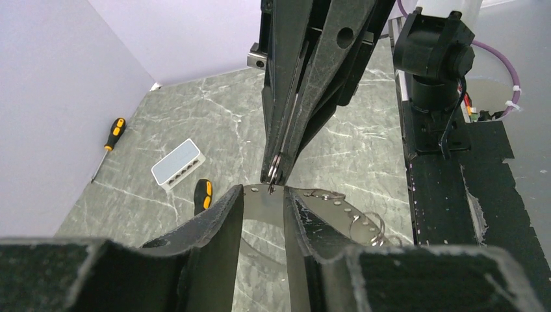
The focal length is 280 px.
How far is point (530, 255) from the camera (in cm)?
29.0
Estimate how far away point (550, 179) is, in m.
0.33
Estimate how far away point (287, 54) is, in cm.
13.9
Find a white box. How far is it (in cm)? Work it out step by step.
Location: (182, 160)
Edges: (156, 181), (197, 148)
Size in the image = sqrt((197 - 156)^2 + (181 - 148)^2) = 53 px
True size: about 10.3 cm
Depth = focal length * true size / size in the image = 280 * 10.3 / 53 = 54.4 cm
